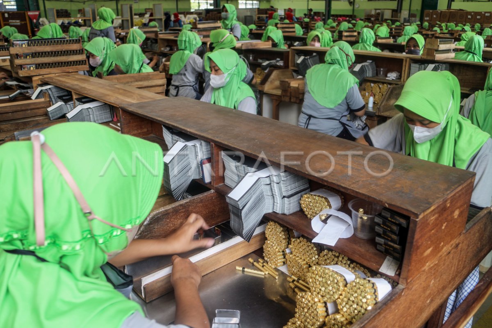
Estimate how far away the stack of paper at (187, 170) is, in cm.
208.8
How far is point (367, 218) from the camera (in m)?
1.60
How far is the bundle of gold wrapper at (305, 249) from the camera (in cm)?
181.0
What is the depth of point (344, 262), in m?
1.67
